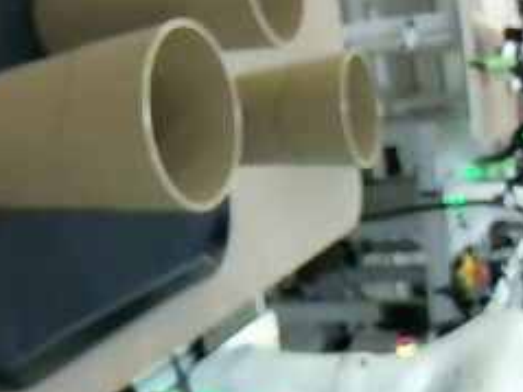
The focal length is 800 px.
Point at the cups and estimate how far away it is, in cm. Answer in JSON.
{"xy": [101, 121], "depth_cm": 32.7}
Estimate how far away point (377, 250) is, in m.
2.79
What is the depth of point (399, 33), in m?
2.18
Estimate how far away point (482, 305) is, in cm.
237.4
